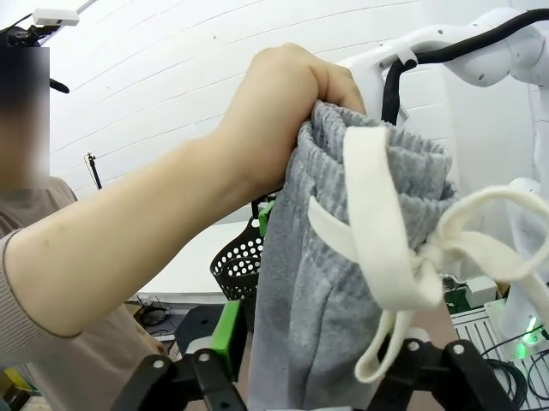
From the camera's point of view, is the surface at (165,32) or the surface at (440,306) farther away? Of the surface at (440,306) and the surface at (165,32), the one with the larger depth is the surface at (165,32).
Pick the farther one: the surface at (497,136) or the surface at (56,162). Out of the surface at (497,136) and the surface at (56,162), the one further from the camera is the surface at (56,162).
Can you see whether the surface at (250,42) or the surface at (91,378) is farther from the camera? Between the surface at (250,42) and the surface at (91,378), the one lying at greater depth is the surface at (250,42).
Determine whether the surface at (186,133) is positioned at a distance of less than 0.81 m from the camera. no
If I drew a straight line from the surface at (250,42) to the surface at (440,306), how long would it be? The distance from the surface at (250,42) to the surface at (440,306) is 1.6 m.
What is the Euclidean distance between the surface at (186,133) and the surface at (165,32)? distance from the surface at (186,133) to the surface at (165,32) is roughly 0.7 m
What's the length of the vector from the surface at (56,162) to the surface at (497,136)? A straight line from the surface at (56,162) to the surface at (497,136) would be 3.2 m long.
